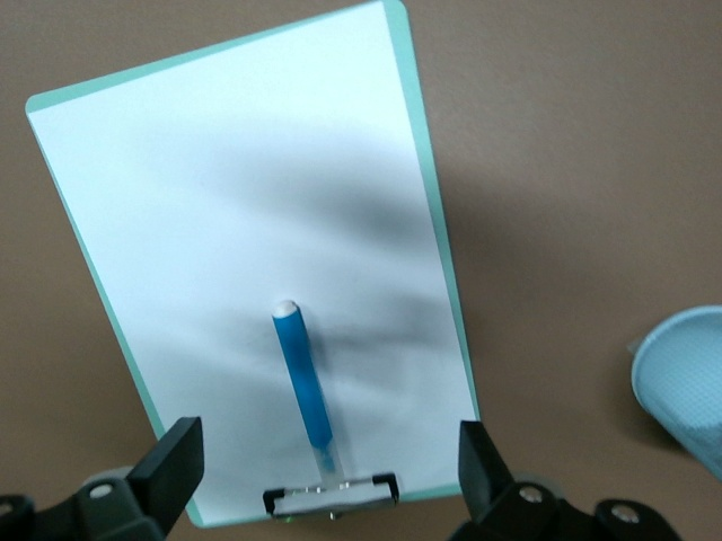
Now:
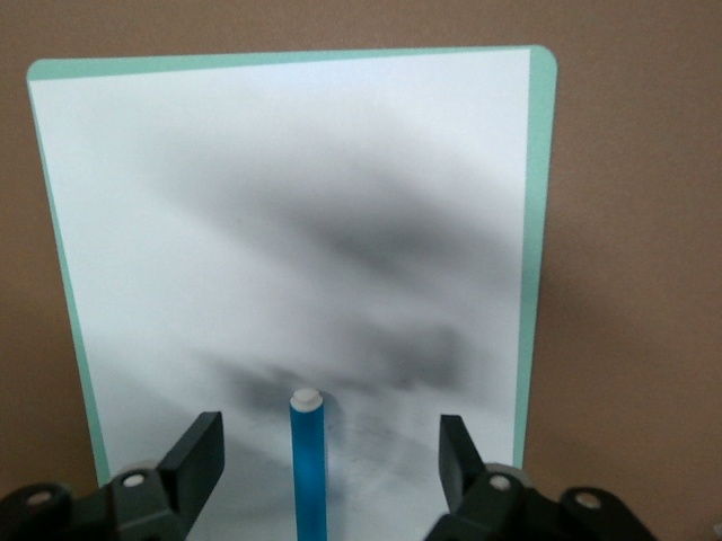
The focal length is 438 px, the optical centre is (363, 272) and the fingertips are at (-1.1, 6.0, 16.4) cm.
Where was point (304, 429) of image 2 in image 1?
[289, 338]
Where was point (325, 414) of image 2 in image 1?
[303, 320]
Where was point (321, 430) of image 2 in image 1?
[303, 335]
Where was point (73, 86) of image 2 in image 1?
[60, 110]
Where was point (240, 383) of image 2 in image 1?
[241, 327]
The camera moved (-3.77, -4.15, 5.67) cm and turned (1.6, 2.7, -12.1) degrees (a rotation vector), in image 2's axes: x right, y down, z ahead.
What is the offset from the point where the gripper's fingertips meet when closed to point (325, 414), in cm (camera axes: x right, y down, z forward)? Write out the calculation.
Same point in image 1: (303, 320)
Lens distortion: small
With the camera's turn undone = (303, 320) rotated by (-1.6, -2.7, 12.1) degrees = (272, 317)
Parallax in y = 317 - 414 = -97 px
Pixels from centre = 317 - 272 = 45 px
Depth = (focal length × move down - pixels from centre × move ahead) / parallax = (438 × (-4.15) - 45 × 5.67) / (-97) = (-1817.7 - 255.15) / (-97) = -2072.85 / (-97) = 21.4 cm
Right of the camera = (x - centre x) × depth / focal length = (325 - 363) × 21.4 / 438 = -1.9 cm
Down from the camera = (y - centre y) × depth / focal length = (414 - 272) × 21.4 / 438 = 6.9 cm
Offset = (right, down, depth) - fingertips = (-1.9, 6.9, 21.4) - (-1.1, 6.0, 16.4) = (-0.8, 0.9, 5.0) cm
Between the fingers? no
